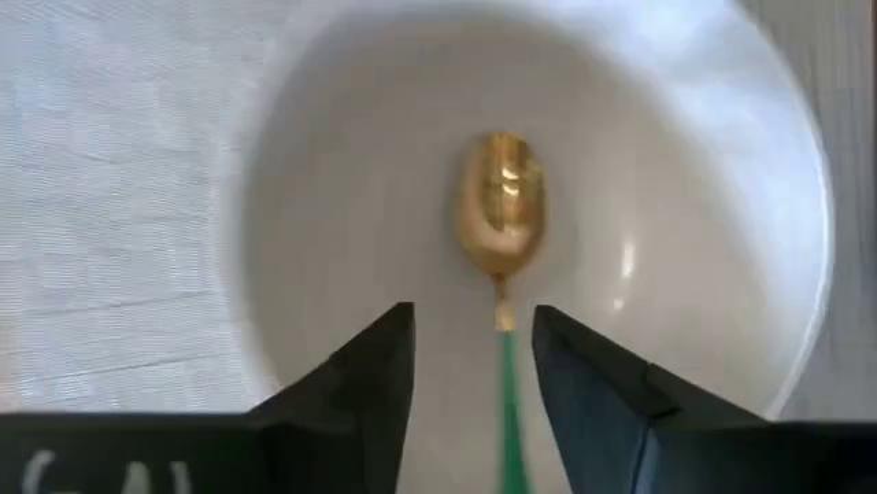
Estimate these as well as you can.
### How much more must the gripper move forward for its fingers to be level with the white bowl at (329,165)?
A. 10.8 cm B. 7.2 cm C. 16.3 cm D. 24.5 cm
B. 7.2 cm

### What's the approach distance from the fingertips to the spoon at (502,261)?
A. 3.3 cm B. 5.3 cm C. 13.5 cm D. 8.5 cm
B. 5.3 cm

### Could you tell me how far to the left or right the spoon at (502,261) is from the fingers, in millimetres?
Right 11 mm.

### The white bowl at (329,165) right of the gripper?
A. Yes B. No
B. No

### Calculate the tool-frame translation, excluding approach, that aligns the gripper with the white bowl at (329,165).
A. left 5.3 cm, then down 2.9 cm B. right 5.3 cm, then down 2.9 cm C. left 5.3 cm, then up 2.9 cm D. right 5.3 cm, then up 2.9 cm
C. left 5.3 cm, then up 2.9 cm

